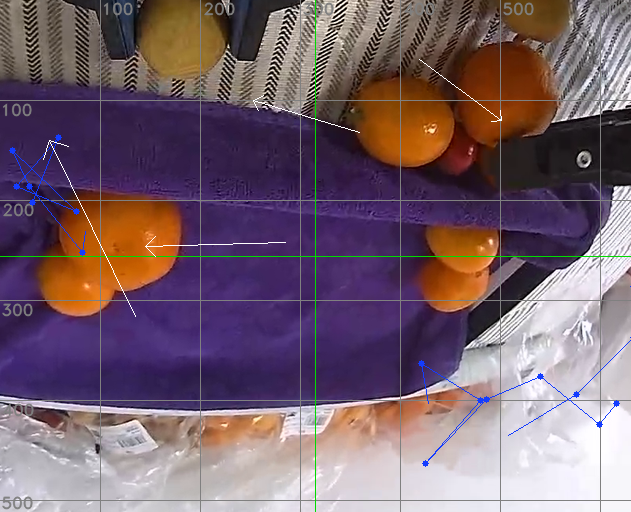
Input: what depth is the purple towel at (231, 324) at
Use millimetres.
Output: Around 279 mm
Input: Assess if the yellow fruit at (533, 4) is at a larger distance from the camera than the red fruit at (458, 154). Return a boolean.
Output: False
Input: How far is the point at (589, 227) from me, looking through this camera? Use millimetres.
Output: Around 234 mm
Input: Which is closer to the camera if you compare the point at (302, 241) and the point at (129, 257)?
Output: The point at (129, 257)
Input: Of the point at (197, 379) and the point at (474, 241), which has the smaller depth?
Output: The point at (474, 241)
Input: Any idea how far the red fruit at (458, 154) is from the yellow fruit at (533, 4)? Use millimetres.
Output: Around 65 mm
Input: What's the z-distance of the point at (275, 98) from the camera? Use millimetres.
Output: Around 161 mm
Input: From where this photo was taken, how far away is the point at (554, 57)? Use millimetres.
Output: Around 179 mm
